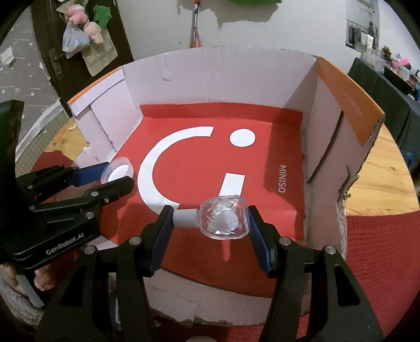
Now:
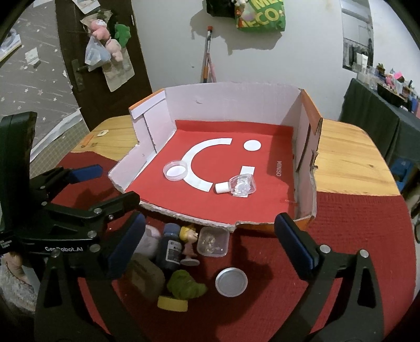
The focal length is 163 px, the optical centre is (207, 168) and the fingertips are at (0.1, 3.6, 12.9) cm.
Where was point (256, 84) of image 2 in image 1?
[248, 49]
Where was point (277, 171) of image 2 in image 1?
[280, 183]
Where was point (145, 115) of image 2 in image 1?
[93, 106]
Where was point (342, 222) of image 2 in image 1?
[361, 262]
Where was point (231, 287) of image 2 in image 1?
out of view
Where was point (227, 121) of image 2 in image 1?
[208, 103]
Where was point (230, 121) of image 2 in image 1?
[213, 103]
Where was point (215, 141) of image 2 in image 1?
[191, 131]
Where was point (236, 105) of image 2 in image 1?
[220, 80]
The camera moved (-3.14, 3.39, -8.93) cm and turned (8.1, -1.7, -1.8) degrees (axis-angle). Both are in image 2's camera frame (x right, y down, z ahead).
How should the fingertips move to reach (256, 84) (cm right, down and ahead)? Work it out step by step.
Same point in image 1: (248, 49)
Lens distortion: too large to triangulate
Estimated depth ≈ 24.7 cm
Right of the camera ≈ 8.4 cm
Down from the camera ≈ -14.5 cm
Offset = (right, down, depth) − fingertips = (8.4, -14.5, 24.7) − (0.1, 3.6, 12.9) = (8.3, -18.1, 11.8) cm
Between the fingers? no
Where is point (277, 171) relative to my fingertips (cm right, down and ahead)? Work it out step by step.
Same point in image 1: (280, 183)
Lens distortion: small
Corrected for the turn = (280, 183) rotated by (-8.1, 1.7, 1.8) degrees = (287, 210)
Shift in y = 210 − 171 = 39 px
Pixels from centre = 210 − 168 = 42 px
Depth = (focal length × move down − pixels from centre × move ahead) / shift = (163 × 3.39 − 42 × (-8.93)) / 39 = (552.57 − (-375.06)) / 39 = 927.63 / 39 = 23.8 cm
Right of the camera ≈ 10.9 cm
Down from the camera ≈ 0.4 cm
Offset = (right, down, depth) − fingertips = (10.9, 0.4, 23.8) − (0.1, 3.6, 12.9) = (10.8, -3.2, 10.9) cm
Between the fingers? no
